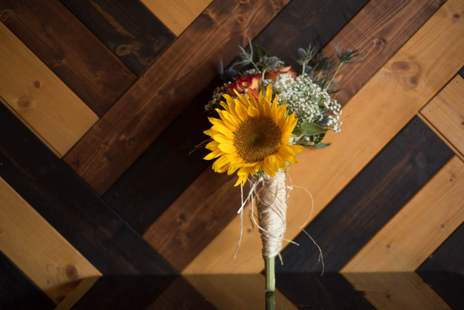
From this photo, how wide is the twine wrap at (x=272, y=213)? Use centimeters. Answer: 4.0 cm
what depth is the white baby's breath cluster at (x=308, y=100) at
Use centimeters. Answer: 63.9 cm
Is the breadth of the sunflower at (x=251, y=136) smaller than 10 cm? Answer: no
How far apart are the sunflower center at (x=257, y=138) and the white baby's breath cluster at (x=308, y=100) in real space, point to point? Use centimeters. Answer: 9.4 cm
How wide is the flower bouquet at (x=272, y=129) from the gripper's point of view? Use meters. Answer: 0.173 m
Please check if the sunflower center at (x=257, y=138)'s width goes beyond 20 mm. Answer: yes
